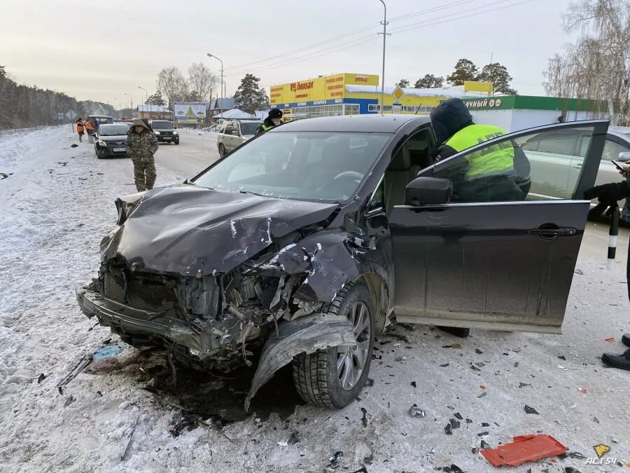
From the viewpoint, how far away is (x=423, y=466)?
233 cm

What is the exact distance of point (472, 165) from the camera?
3215 mm

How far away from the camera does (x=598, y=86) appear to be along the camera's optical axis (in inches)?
1091

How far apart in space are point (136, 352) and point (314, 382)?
1.65 meters

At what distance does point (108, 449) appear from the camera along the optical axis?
238 cm

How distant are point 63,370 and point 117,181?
1067 centimetres

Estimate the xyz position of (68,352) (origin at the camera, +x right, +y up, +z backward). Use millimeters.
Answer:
(-1940, -908, -3387)

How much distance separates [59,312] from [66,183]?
9.56 m

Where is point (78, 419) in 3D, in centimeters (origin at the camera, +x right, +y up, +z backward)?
(-145, -112, -264)

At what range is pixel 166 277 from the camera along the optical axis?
2439 millimetres

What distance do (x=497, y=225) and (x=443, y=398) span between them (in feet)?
4.05

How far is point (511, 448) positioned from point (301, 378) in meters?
1.26

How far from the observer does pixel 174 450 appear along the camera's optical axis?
2391 mm

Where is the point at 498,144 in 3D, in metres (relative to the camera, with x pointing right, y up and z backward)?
(1.35, 0.68, -3.19)

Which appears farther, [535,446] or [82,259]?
[82,259]

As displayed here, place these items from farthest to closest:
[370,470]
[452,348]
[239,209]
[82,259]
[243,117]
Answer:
[243,117] → [82,259] → [452,348] → [239,209] → [370,470]

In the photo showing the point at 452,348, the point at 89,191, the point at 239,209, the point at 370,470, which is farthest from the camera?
the point at 89,191

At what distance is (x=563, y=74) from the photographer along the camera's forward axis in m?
31.0

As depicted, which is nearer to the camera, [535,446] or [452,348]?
[535,446]

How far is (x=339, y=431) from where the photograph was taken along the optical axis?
2594 mm

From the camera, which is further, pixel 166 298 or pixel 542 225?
pixel 542 225

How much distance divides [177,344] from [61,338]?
1710mm

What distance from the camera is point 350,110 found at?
44.6 m
